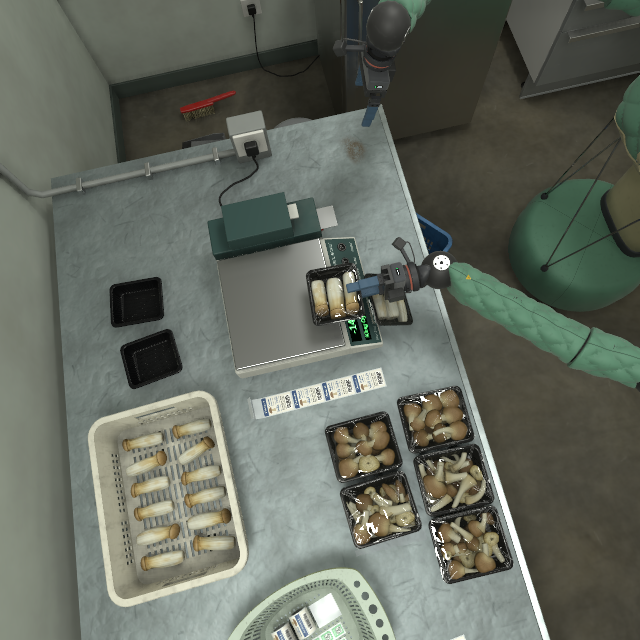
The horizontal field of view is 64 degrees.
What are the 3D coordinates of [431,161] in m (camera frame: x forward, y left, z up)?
(2.353, -0.518, 0.736)

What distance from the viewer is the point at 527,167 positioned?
231.6 cm

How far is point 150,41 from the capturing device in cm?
230.4

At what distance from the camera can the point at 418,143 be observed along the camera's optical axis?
238.6cm

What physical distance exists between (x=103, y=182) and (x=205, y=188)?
0.294 m

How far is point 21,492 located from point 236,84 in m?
2.126

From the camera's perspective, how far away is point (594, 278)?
6.281ft

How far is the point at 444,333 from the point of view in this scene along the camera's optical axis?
1.286 meters

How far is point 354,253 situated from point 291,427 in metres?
0.469

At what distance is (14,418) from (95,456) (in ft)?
0.714

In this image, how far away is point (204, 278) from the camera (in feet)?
4.486

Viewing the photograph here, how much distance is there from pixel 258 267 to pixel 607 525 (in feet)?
5.284

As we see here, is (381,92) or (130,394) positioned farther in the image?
(130,394)

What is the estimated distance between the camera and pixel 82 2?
206.9 cm

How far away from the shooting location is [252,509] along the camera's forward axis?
1186 millimetres

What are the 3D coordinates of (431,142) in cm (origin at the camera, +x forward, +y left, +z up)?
(238.3, -52.4, 83.5)

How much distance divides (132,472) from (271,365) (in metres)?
0.412

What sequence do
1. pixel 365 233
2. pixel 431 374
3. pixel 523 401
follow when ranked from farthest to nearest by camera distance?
pixel 523 401
pixel 365 233
pixel 431 374

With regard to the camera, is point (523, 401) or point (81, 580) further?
point (523, 401)

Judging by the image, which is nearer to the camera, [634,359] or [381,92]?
[634,359]

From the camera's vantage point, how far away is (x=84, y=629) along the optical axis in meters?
1.130

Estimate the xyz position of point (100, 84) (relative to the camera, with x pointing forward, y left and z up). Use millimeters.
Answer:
(2353, 1019, 1093)

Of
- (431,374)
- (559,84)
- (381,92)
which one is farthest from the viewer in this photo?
(559,84)
